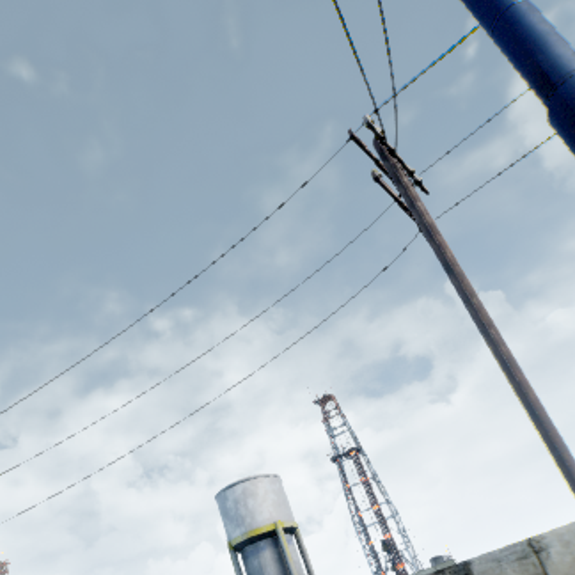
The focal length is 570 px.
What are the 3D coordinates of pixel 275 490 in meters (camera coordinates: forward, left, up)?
(31.47, 0.73, -11.96)

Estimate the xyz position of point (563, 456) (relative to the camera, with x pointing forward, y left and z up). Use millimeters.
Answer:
(6758, -3256, -2069)

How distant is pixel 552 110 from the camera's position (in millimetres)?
3165

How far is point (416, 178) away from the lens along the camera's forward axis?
32.3 feet

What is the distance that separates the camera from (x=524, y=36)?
11.1 ft

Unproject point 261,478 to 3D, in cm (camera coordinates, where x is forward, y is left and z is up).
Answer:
(3148, 155, -1122)

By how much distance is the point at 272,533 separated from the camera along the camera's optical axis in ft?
97.7

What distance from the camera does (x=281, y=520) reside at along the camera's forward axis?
30228 millimetres

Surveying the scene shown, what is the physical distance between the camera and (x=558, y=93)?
3.13 metres

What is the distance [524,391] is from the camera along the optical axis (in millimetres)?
7252

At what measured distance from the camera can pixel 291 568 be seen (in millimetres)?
28413

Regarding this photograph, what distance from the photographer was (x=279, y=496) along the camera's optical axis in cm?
3140
